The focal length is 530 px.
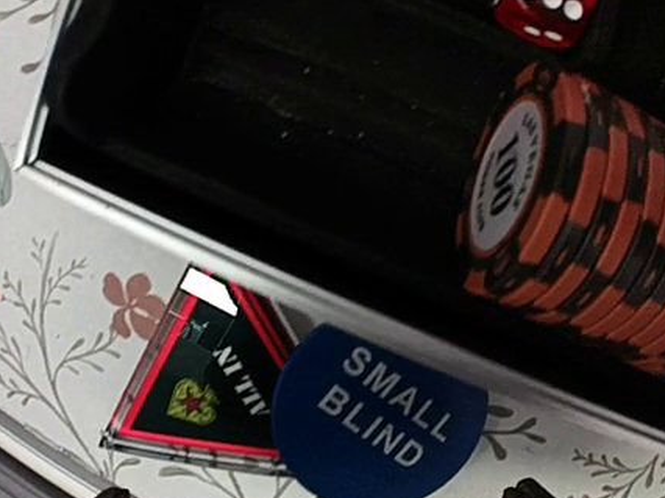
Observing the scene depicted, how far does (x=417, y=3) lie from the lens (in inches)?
3.30

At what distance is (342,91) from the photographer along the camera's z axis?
10.2 centimetres

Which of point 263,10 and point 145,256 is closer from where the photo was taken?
point 263,10

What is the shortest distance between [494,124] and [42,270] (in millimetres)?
113

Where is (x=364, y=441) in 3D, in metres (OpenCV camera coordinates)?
(0.007, 0.042, 0.110)

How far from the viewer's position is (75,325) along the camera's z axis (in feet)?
0.41

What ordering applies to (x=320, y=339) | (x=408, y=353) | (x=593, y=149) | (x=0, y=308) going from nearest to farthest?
(x=593, y=149)
(x=408, y=353)
(x=320, y=339)
(x=0, y=308)

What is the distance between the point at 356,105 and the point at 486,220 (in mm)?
35

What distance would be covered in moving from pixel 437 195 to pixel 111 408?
0.328 ft

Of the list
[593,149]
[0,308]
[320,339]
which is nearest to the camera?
[593,149]

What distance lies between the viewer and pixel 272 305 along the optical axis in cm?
11.6

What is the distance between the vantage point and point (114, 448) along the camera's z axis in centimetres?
12.6

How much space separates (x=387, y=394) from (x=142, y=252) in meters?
0.07

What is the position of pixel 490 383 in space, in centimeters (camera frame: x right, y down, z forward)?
(2.6, 2.2, 8.4)

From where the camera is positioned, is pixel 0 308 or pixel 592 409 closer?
pixel 592 409

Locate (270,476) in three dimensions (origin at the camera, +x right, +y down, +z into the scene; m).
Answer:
(-0.016, 0.059, 0.129)

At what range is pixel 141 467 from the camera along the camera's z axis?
13.4cm

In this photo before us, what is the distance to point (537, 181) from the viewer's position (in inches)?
2.73

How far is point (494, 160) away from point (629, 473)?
0.310 feet

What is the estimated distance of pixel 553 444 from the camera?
11.8cm

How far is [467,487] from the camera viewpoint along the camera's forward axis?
0.403ft

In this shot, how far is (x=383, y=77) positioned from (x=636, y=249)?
5.7cm

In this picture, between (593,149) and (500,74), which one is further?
(500,74)
